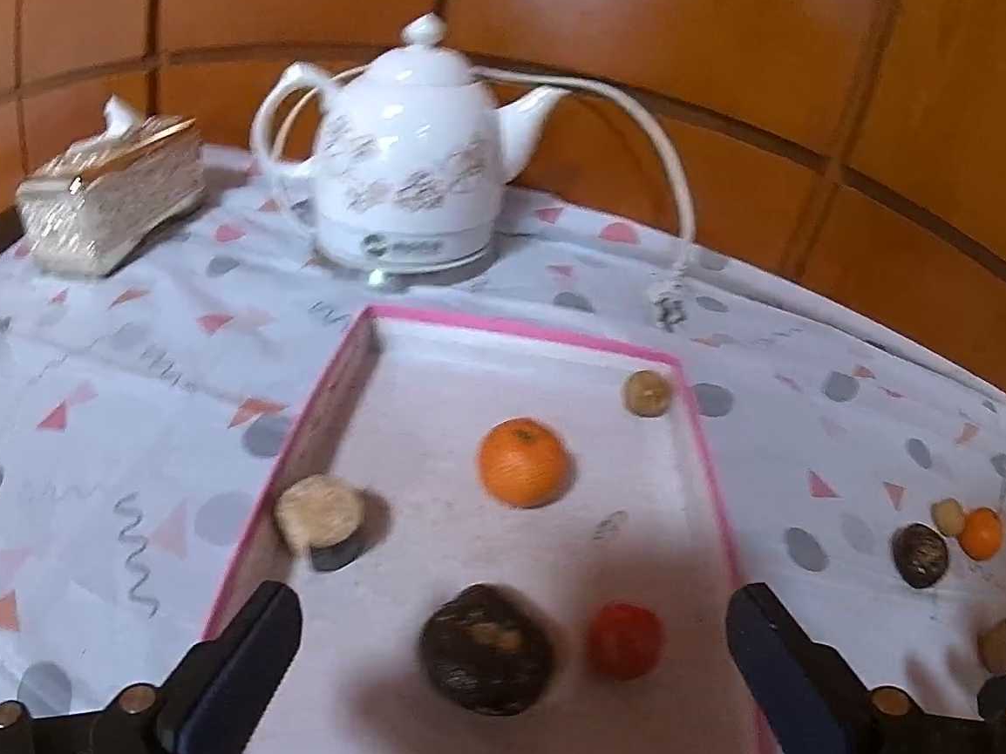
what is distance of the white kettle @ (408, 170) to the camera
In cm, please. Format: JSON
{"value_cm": 32.3}

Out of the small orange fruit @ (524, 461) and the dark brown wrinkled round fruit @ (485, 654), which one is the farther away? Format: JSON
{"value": "small orange fruit"}

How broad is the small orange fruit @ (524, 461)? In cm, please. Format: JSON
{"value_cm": 4.0}

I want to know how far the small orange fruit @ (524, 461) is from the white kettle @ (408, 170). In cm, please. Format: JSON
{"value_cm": 22.3}

